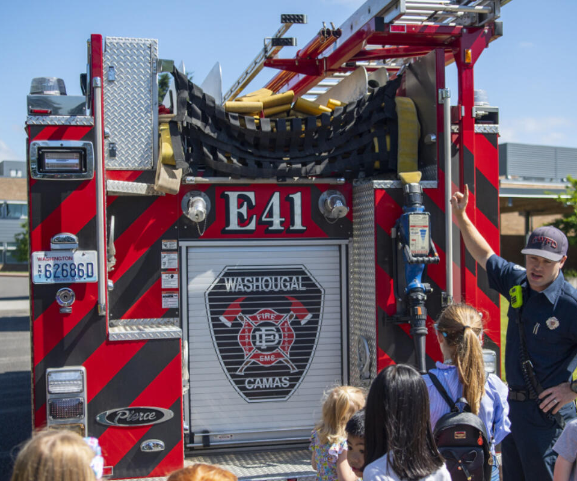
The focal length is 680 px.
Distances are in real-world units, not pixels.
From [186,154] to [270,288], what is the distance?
1072 mm

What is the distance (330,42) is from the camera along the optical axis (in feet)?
18.2

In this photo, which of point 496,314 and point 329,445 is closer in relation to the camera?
point 329,445

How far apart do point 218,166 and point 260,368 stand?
1.40 metres

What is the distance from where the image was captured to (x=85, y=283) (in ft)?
12.8

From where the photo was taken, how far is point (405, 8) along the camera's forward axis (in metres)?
4.28

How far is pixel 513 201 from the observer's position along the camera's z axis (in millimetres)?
31141

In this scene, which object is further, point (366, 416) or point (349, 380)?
point (349, 380)

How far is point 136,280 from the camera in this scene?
175 inches

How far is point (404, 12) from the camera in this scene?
14.1ft

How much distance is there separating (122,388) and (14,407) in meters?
5.88

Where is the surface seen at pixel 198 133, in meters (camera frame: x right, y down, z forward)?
(-0.60, -0.72, 4.60)

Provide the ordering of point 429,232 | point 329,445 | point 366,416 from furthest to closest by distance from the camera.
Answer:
1. point 429,232
2. point 329,445
3. point 366,416

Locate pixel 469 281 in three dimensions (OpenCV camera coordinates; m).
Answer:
(1.24, 0.28, 4.61)

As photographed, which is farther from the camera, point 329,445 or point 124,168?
point 124,168

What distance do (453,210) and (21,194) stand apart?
6936cm

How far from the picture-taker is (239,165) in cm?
458

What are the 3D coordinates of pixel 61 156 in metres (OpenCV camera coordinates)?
(-1.28, -0.47, 3.89)

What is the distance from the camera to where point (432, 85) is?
15.5 feet

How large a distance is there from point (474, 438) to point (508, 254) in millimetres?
37393

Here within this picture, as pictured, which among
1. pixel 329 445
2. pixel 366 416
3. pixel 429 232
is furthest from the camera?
pixel 429 232

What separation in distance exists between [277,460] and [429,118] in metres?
2.56

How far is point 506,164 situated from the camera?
45.2m
